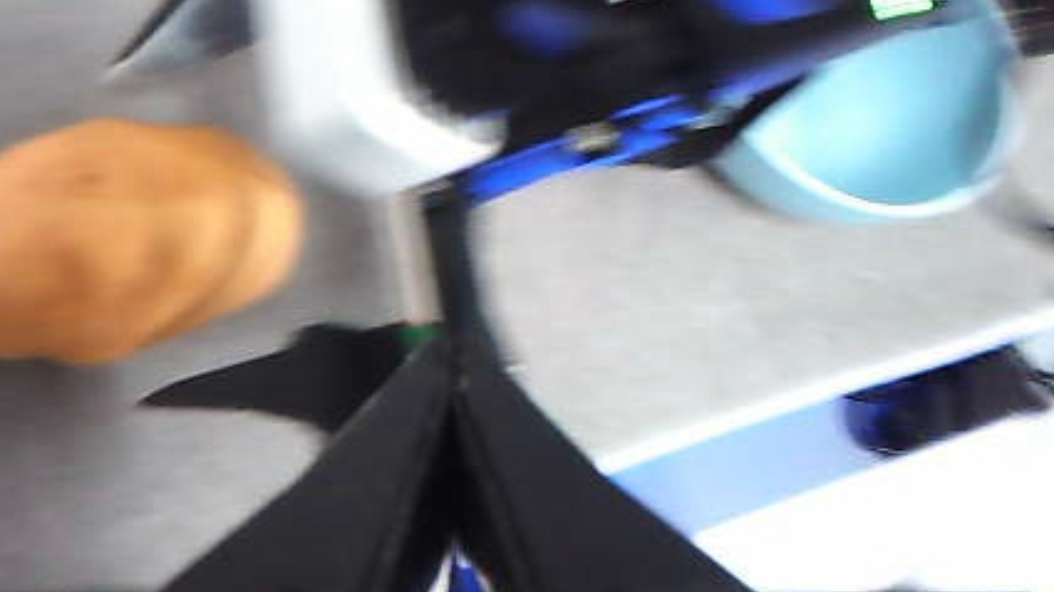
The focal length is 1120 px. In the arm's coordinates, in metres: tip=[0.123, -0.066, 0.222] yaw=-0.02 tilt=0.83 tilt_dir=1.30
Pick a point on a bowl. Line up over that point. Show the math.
Bowl: pixel (891, 125)
Spot straight below the gripper: (258, 578)
Gap right in the picture ≈ 0.223 m
Gap up in the picture ≈ 0.159 m
Picture right, in the arm's axes = (cos(yaw), sin(yaw)) = (cos(-0.02), sin(-0.02)) = (1.000, -0.020)
Picture up, in the arm's axes = (-sin(yaw), cos(yaw)) = (0.020, 1.000)
Move = gap right × picture right + gap up × picture up = 0.223 × (1.000, -0.020) + 0.159 × (0.020, 1.000) = (0.226, 0.155) m
New position = tip + move = (0.123, -0.066) + (0.226, 0.155) = (0.349, 0.089) m
Length of the move = √(0.226² + 0.155²) = 0.274 m
Lined up already (within 0.02 m)? 0.274 ≥ 0.02, so no
